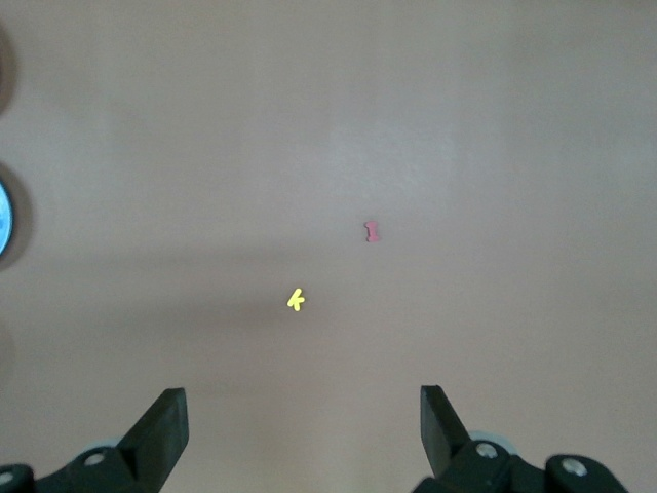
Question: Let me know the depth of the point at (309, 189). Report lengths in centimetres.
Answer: About 63.3 cm from the camera.

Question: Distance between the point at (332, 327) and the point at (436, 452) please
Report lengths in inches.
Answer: Around 21.2 in.

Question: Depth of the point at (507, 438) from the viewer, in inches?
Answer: The depth is 27.5 in.

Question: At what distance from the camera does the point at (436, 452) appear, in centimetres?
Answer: Somewhere near 12.7 cm.

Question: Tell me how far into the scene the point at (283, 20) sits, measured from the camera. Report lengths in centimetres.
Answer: I'd say 59.7 cm.

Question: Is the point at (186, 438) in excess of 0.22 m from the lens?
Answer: no

